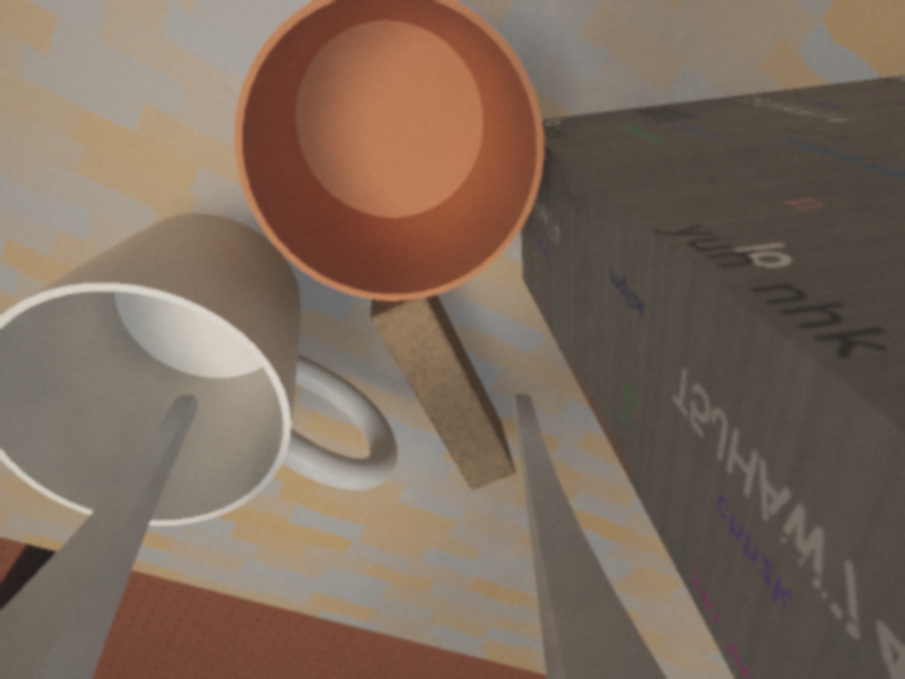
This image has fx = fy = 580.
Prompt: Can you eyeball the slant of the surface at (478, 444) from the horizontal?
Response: 0°

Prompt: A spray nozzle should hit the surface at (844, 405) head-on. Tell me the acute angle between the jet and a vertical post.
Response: 90°

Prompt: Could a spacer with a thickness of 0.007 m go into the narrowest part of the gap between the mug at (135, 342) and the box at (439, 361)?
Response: Yep

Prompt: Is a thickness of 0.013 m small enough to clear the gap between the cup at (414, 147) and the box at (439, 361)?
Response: Nope

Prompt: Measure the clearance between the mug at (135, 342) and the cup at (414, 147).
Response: 0.016 m

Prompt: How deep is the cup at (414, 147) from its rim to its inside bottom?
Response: 0.052 m

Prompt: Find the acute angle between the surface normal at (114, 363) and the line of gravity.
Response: 85°

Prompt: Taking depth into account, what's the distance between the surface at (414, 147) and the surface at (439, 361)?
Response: 0.071 m

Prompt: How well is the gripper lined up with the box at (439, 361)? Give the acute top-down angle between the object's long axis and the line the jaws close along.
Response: 66°

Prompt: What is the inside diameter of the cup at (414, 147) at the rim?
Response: 0.071 m

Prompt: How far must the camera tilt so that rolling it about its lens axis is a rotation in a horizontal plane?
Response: 30°

